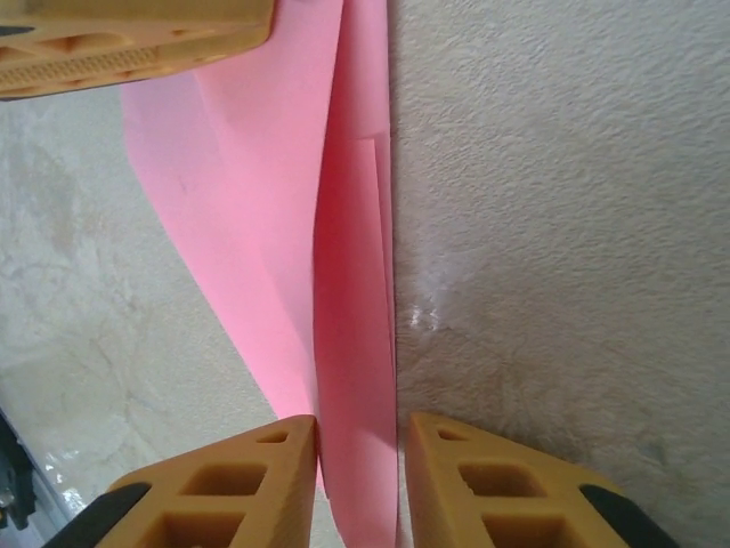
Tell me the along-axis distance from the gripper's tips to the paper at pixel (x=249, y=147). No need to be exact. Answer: 3 cm.
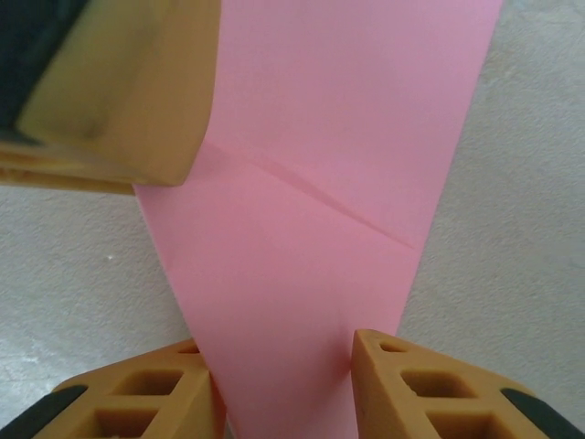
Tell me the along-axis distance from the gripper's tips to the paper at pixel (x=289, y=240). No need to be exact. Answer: 2 cm.
